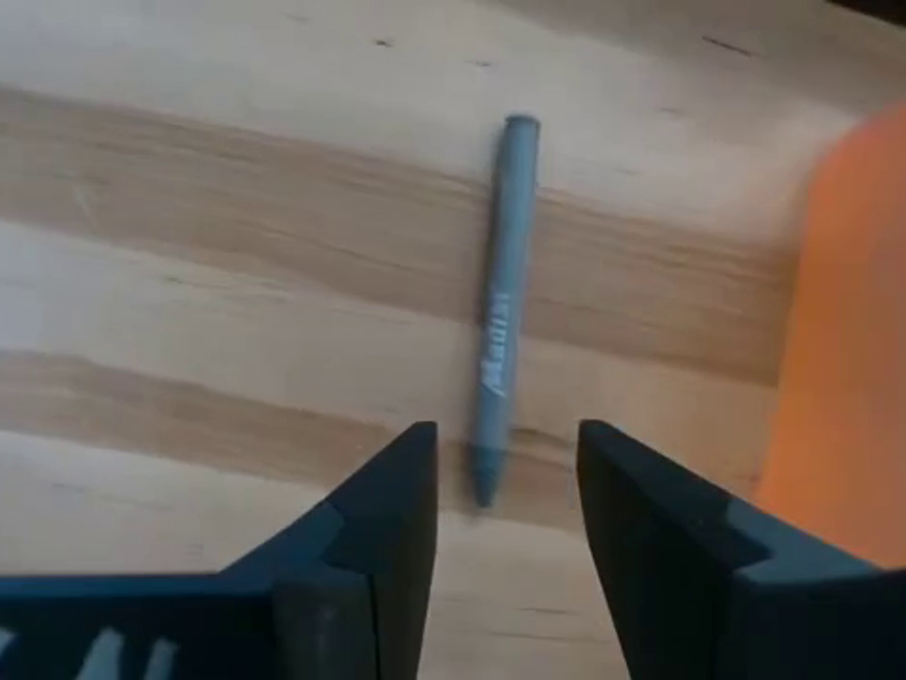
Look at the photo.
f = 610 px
Across and up/down, how far is the crayon from where the TCP is pointing? I need it in cm. Answer in a sentence.
0.1 centimeters left and 1.5 centimeters up should do it.
Is the crayon beyond where the jaws end up after a 8 centimeters advance along their pointing direction?
No.
